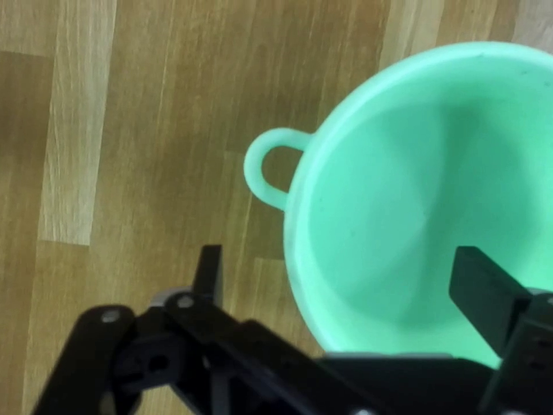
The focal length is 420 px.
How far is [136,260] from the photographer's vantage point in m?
0.227

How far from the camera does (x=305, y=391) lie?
7.6cm

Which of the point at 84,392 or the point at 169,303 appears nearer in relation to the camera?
the point at 84,392

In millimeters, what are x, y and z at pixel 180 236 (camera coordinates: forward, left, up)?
(227, 52, -16)

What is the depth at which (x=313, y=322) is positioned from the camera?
18.1 cm

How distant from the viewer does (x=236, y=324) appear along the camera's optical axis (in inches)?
3.88

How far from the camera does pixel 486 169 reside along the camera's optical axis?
0.230 metres

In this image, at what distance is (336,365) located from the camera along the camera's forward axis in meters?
0.091

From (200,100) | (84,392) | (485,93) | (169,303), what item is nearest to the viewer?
(84,392)

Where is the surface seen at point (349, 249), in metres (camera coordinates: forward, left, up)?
(0.232, -0.040, -0.023)

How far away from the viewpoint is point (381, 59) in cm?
22.5

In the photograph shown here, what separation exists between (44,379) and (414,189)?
0.230 meters

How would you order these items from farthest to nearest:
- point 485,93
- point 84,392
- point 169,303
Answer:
point 485,93 → point 169,303 → point 84,392

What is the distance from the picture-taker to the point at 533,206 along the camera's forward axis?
0.227 m

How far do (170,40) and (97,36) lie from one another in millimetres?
37

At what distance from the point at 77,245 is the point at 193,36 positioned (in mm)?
125

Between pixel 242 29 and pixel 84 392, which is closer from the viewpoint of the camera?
pixel 84 392

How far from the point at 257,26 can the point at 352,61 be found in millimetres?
53

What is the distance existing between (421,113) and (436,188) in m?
0.041

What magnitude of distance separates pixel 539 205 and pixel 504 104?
0.061 m

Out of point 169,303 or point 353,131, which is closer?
point 169,303

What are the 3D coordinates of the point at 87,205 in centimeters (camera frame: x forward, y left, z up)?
(22.0, 10.0, 0.1)

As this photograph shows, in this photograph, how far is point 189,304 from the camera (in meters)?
0.113
